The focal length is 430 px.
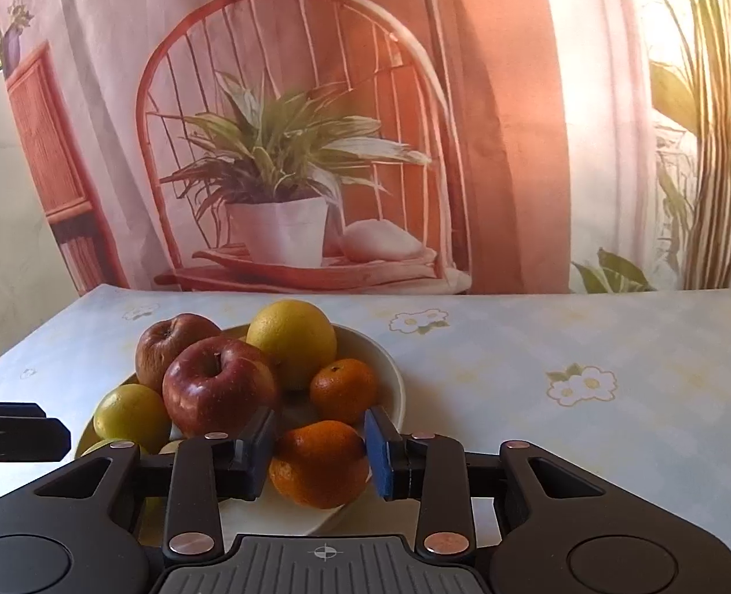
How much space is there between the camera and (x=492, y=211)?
0.417 m

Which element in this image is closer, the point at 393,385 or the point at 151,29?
the point at 393,385

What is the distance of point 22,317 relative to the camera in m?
0.805

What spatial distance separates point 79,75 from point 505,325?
0.630 metres

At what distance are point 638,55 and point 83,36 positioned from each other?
66.6cm

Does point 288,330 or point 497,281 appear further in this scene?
point 497,281

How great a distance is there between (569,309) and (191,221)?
46.9cm

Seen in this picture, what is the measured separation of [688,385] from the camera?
0.204 metres

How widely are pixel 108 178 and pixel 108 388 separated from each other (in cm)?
38.8

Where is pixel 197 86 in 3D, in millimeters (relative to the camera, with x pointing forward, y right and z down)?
(432, -187, -246)

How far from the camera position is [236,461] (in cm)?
9.4

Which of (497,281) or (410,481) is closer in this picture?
(410,481)

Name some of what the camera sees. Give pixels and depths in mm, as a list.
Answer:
- orange mandarin [320,466]: 124 mm

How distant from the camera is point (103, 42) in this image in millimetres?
426

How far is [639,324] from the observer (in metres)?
0.269

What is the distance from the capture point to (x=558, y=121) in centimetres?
35.2

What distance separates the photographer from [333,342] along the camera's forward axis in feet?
0.823

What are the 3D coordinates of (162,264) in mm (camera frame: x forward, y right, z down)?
(604, -305, -51)
